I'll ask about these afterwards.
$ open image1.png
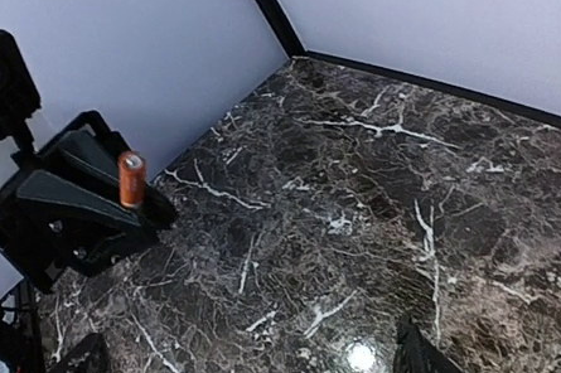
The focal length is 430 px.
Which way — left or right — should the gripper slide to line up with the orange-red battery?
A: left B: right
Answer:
A: left
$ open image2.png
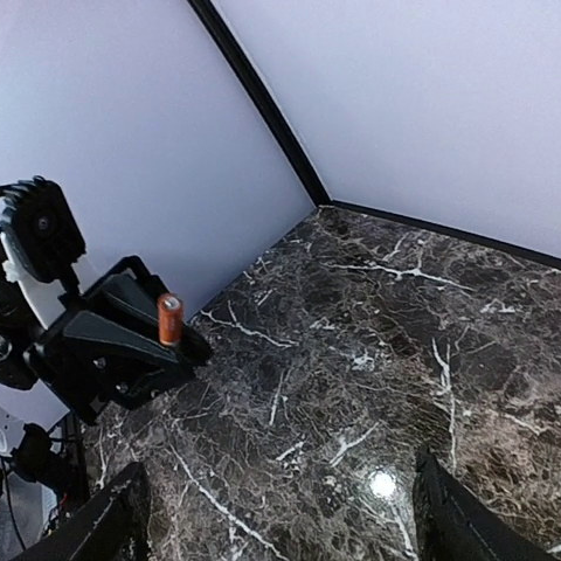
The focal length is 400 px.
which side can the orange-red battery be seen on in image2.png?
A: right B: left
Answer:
B: left
